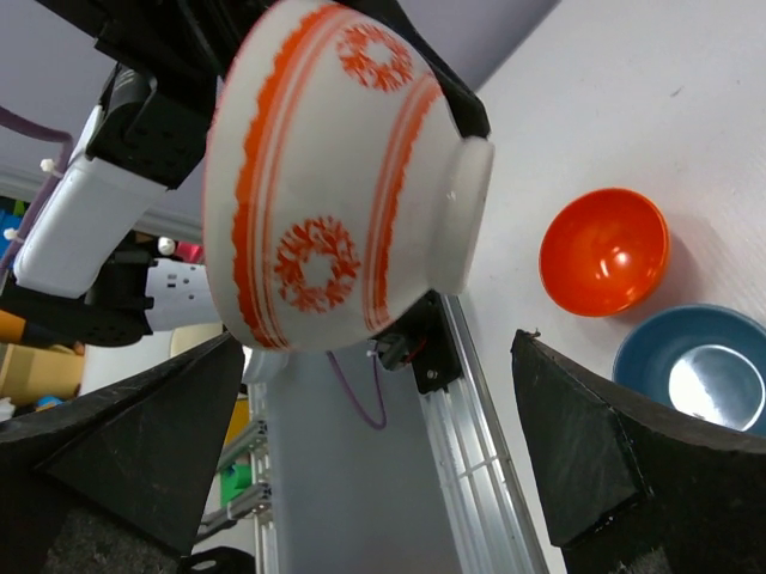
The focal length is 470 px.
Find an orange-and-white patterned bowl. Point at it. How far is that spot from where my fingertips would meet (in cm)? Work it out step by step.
Where the fingertips would meet: pixel (375, 343), depth ≈ 14.9 cm
Orange-and-white patterned bowl: pixel (347, 185), depth ≈ 11.0 cm
Forward = object depth - fingertip depth = 11.0 - 14.9 = -3.9 cm
Right of the fingertips ≈ -0.5 cm
Down from the fingertips ≈ -4.1 cm
Distance = √(forward² + right² + down²) = √((-3.9)² + (-0.5)² + (-4.1)²) = 5.7 cm
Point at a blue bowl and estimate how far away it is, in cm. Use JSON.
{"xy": [695, 358], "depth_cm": 36.4}
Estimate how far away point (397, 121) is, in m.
0.116
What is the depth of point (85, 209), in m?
0.327
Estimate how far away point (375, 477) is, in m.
0.636
